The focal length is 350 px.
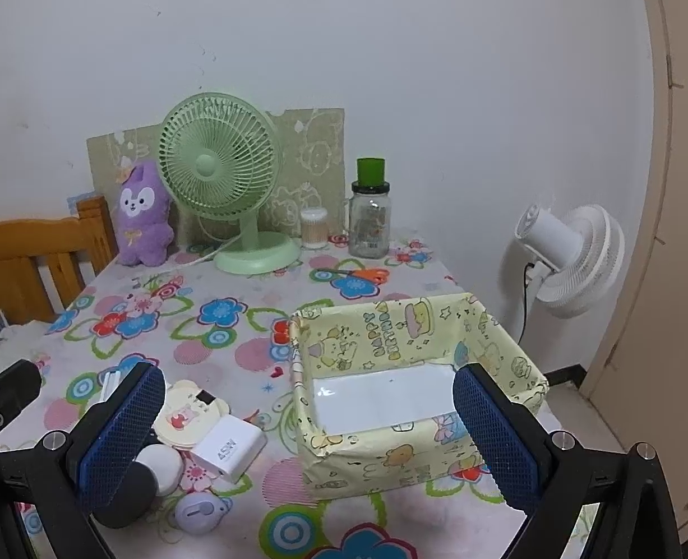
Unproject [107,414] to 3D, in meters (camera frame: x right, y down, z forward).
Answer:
(-0.061, 0.036, 0.070)

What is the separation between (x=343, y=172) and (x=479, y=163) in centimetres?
33.4

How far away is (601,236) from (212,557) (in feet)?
2.78

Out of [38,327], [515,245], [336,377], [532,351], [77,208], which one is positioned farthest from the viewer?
[532,351]

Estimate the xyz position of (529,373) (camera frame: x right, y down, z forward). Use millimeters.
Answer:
(158, 80, 254)

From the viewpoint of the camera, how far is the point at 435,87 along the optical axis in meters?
0.66

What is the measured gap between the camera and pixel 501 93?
676 millimetres

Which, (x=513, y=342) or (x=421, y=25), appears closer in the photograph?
(x=513, y=342)

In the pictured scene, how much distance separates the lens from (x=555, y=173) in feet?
2.58

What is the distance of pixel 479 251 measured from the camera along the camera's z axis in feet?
2.83

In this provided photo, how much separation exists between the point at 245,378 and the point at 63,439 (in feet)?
1.10

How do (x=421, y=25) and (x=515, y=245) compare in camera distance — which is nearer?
(x=421, y=25)

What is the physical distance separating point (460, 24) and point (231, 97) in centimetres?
55.1

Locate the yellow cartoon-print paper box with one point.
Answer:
(357, 331)

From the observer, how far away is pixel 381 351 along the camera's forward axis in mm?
360

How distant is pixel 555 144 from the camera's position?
0.75 m

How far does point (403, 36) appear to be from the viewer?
1.956ft

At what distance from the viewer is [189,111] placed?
446 millimetres
